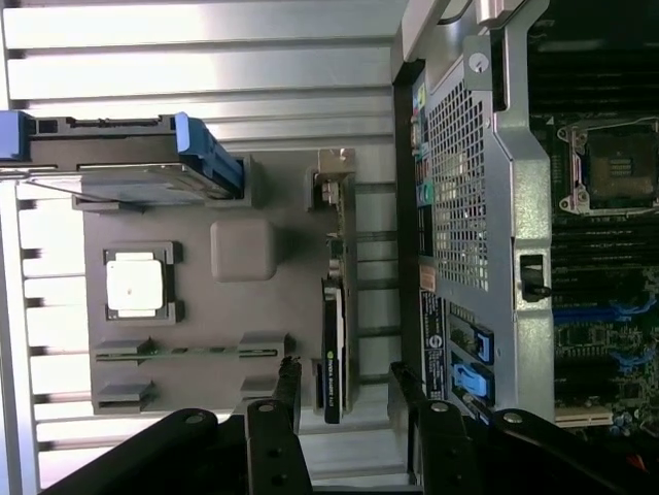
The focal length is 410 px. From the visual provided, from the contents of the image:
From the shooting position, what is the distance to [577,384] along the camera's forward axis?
1.067ft

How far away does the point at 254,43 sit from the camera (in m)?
0.33

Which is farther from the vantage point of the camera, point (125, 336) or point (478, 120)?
point (125, 336)

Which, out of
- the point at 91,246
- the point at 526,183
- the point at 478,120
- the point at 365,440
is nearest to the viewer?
the point at 526,183

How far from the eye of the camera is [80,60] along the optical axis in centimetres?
32.7

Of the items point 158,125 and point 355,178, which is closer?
point 158,125

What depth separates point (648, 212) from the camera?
0.32m

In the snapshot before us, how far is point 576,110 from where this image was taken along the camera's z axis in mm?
316

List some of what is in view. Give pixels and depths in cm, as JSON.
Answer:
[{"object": "case", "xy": [483, 205], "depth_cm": 19.6}]

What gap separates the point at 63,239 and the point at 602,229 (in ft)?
1.43

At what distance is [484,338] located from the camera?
0.631 feet

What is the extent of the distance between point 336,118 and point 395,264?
0.427ft

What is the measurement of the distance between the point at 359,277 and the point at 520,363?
0.18m

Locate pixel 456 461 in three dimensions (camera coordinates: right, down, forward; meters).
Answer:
(0.025, 0.041, 0.080)

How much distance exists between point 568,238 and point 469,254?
0.15 m

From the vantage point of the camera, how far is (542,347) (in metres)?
0.17

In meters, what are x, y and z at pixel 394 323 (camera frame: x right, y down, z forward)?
(0.055, 0.059, 0.338)

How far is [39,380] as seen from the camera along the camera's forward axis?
33.3 centimetres
